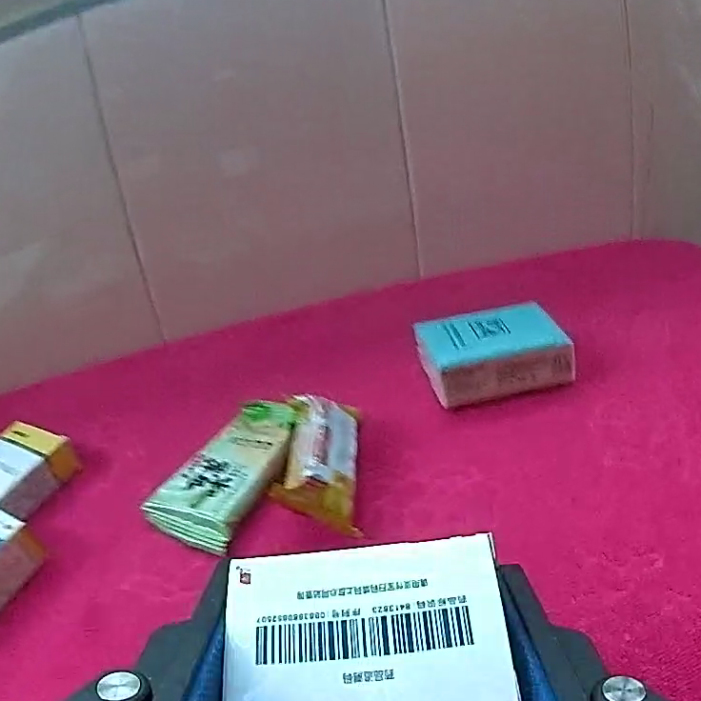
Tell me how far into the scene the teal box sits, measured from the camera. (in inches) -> 11.2 inches
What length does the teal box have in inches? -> 3.0 inches
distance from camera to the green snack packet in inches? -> 9.8 inches
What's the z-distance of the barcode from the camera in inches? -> 3.6 inches
